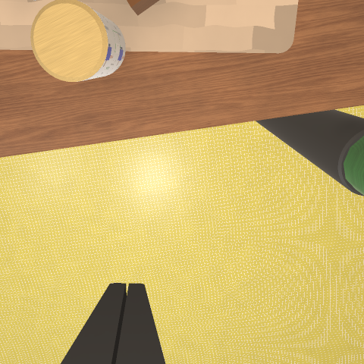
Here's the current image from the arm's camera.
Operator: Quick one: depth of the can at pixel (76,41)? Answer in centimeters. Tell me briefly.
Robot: It's roughly 29 centimetres from the lens.
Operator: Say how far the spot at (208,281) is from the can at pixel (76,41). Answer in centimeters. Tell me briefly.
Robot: About 135 centimetres.
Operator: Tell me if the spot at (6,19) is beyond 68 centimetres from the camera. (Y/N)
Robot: N
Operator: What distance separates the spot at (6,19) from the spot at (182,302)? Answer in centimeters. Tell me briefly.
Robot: Best guess: 137 centimetres.
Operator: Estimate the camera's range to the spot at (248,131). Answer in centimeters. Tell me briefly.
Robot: The depth is 131 centimetres.
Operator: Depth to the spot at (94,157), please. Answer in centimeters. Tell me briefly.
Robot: It's 133 centimetres away.
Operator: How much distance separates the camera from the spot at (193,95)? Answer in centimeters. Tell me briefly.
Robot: 43 centimetres or so.
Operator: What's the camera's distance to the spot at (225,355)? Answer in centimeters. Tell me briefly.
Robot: Somewhere near 165 centimetres.
